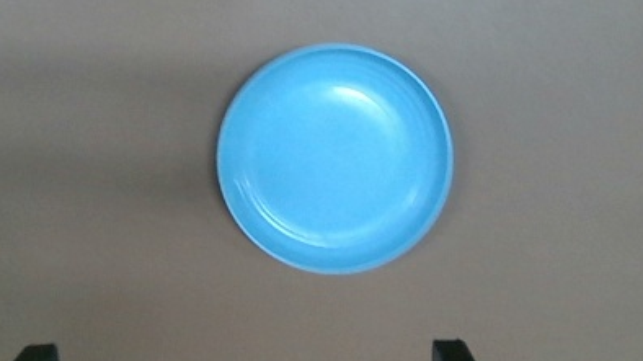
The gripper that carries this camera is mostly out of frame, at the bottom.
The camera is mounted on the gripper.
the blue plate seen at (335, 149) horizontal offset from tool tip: right by 5.5 cm
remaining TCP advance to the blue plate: 38.6 cm
